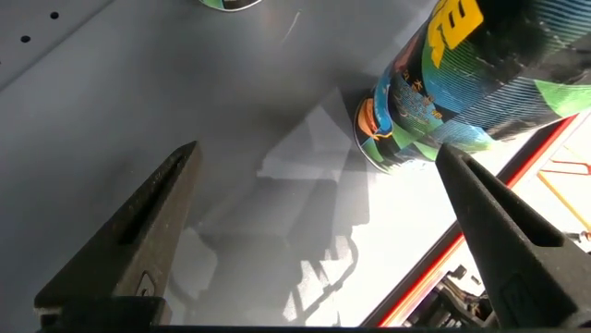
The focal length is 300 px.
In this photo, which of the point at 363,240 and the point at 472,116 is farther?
the point at 363,240

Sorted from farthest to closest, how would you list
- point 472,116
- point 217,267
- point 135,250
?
1. point 217,267
2. point 472,116
3. point 135,250

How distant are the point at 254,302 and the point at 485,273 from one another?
119mm

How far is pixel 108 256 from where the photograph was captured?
74 millimetres

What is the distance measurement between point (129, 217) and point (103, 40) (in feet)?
0.526

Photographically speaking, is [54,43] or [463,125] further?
[54,43]

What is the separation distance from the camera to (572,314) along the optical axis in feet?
0.211

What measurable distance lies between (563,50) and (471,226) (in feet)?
0.190

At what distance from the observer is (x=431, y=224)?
0.594ft

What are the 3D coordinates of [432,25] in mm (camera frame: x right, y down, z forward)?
(45, -48, 98)

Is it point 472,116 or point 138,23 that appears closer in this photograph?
point 472,116

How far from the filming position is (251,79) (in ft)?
0.628

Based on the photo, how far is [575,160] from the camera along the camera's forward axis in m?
0.179

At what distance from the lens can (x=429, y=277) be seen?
16.1 centimetres

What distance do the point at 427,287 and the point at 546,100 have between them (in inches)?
4.52

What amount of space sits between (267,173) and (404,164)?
7.8 centimetres

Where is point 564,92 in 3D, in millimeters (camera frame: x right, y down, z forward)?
(66, -19, 73)

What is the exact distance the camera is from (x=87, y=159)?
176 mm

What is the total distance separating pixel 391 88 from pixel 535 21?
0.069 metres

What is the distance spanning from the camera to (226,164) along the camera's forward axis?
18.1cm

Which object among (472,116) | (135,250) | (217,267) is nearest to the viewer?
(135,250)

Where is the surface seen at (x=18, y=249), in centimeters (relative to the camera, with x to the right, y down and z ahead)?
(-15.6, 4.4, 16.8)

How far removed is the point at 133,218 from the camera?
8.6 centimetres
